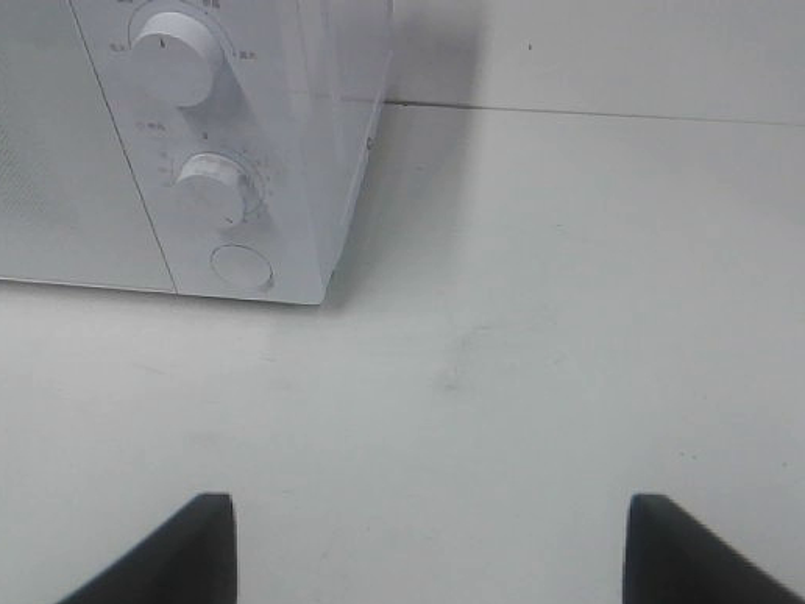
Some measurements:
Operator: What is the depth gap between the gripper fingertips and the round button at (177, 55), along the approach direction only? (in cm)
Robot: Approx. 26.2 cm
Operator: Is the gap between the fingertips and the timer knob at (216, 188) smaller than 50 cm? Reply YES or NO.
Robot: YES
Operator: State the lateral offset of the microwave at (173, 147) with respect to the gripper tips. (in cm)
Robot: 12.5 cm to the left
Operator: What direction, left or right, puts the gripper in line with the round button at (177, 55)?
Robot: Left
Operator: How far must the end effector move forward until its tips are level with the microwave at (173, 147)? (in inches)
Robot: Approx. 12.2 in
